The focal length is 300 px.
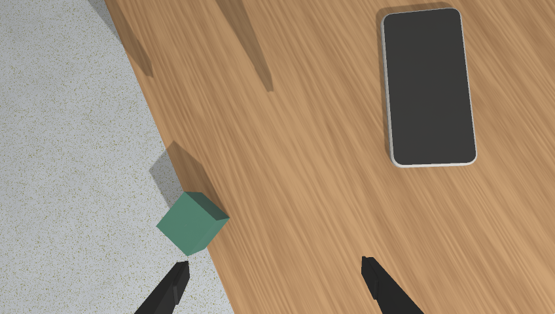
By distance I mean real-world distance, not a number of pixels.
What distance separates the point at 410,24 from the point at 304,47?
4.10 inches

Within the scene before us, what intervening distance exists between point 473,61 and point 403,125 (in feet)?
0.307

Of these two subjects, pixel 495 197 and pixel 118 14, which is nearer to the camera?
pixel 495 197

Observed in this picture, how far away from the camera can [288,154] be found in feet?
0.981

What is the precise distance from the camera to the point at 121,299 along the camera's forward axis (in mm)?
303

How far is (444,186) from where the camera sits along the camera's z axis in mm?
275

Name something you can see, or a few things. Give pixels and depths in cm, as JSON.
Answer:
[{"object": "phone", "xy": [427, 89], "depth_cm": 28.0}, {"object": "block", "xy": [192, 222], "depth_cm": 26.2}]

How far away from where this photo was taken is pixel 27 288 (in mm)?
319

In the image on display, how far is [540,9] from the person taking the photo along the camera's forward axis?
0.284m

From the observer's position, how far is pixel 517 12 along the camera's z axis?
0.940ft

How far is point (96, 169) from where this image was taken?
327mm

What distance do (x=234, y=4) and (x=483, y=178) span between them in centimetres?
30.5

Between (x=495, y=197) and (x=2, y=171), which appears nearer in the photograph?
(x=495, y=197)

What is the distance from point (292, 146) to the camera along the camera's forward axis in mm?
299

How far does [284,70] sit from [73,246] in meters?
0.290

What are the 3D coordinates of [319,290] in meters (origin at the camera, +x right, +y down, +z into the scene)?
(0.039, 0.123, 0.277)

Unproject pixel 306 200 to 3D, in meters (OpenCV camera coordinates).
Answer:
(0.028, 0.042, 0.290)

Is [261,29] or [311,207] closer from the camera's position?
[311,207]
